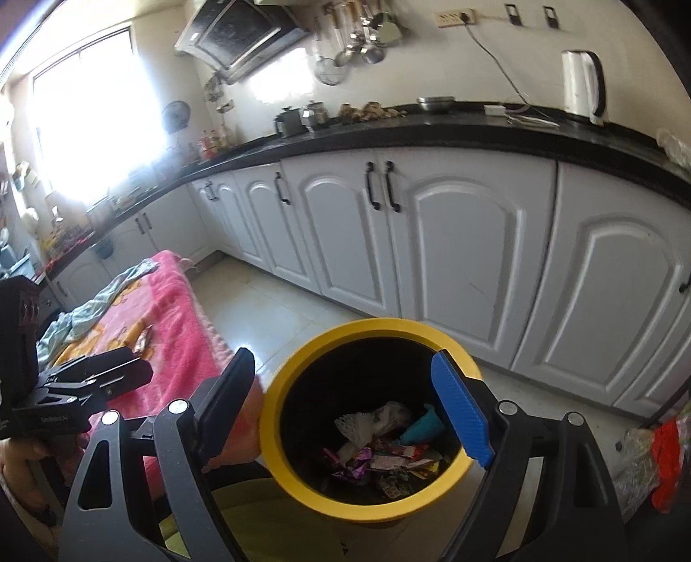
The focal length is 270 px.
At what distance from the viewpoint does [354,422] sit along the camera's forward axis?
1.386 ft

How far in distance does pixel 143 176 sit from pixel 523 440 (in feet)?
8.449

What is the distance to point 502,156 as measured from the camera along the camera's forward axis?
14.70 inches

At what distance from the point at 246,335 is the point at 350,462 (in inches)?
38.54

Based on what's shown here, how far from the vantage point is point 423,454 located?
0.341 meters

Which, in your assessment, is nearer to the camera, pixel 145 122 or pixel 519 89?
pixel 519 89

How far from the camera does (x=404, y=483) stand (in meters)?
0.312

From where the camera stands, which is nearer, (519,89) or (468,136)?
(468,136)

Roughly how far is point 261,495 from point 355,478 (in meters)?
0.162

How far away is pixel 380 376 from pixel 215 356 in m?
0.261

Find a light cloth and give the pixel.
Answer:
(99, 302)

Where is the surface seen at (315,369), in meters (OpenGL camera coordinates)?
(-0.041, -0.126, -0.375)

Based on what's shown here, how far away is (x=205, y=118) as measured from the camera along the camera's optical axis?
73.98 inches

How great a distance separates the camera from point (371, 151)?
1.852ft

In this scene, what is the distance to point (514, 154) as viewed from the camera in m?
0.353

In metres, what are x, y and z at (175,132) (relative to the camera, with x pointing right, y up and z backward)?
(-1.509, 1.362, -1.734)

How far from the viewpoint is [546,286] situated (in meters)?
0.446
